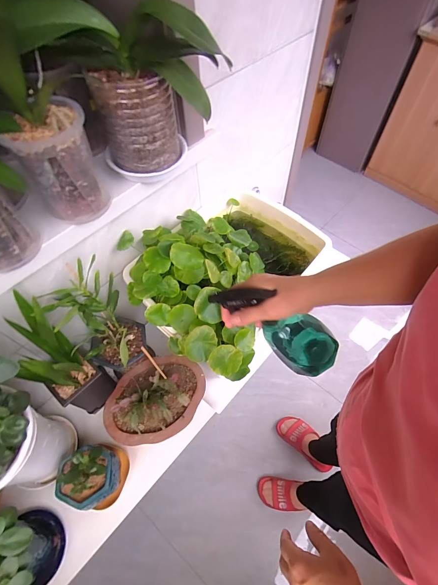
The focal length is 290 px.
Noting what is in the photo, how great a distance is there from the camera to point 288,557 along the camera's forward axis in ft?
1.07

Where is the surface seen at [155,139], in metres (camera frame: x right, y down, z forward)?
(-0.117, -0.285, 0.601)

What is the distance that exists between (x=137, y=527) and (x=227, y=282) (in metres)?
0.94

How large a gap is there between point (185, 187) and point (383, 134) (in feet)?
6.15

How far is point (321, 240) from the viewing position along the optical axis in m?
0.88

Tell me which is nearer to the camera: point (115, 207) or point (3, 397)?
point (3, 397)

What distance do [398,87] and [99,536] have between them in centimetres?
271.6

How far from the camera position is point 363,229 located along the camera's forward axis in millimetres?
2055

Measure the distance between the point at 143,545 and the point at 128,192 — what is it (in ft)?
3.67

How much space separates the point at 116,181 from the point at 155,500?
3.434 ft

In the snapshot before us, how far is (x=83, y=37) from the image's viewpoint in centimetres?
50.1

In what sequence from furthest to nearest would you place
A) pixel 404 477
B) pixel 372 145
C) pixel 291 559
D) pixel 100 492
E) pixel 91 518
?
pixel 372 145 > pixel 91 518 > pixel 100 492 > pixel 291 559 > pixel 404 477

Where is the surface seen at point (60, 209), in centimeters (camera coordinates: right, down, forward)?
(-29.4, -15.0, 58.9)

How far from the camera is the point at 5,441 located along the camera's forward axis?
19.23 inches

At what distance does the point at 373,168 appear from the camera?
2.25 meters

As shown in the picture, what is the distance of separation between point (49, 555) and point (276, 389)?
90.6cm

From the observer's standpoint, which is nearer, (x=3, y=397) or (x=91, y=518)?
(x=3, y=397)

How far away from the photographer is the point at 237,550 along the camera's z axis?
916 millimetres

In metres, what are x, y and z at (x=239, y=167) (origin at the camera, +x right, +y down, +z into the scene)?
(0.084, -0.453, 1.139)

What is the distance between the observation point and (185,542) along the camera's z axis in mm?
944

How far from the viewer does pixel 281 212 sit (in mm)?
926

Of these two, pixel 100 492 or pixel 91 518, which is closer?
pixel 100 492

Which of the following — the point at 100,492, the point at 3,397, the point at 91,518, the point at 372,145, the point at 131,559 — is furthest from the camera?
the point at 372,145
